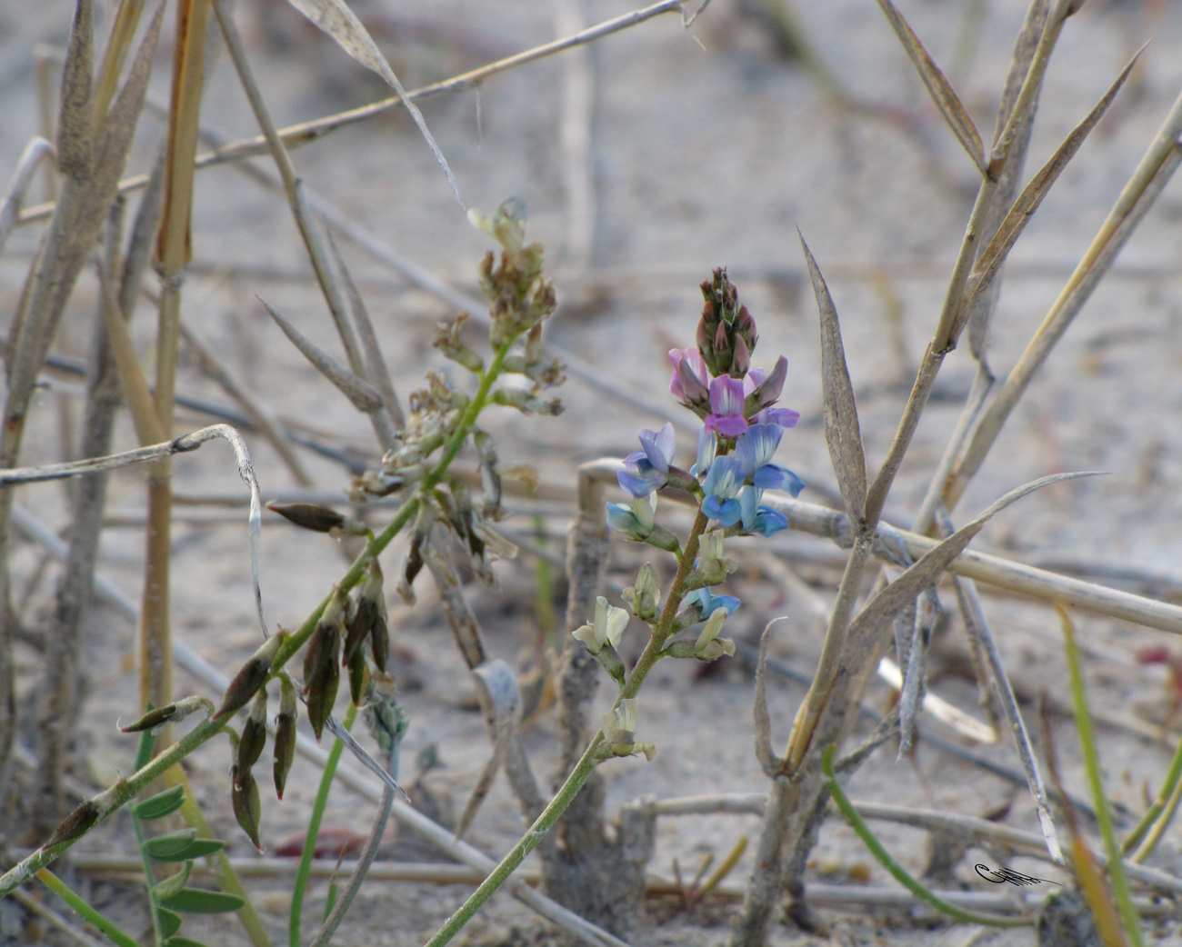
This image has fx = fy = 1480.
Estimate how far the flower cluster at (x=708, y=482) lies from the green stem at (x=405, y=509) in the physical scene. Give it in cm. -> approx. 3.2 cm
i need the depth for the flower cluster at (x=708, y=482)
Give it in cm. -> approx. 15.8 cm
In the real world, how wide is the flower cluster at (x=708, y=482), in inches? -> approx. 0.7 in
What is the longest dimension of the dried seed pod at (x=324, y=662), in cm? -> approx. 1.6 cm
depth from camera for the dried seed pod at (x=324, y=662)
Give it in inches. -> approx. 6.1 in
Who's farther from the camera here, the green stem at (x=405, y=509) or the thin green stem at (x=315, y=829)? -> the thin green stem
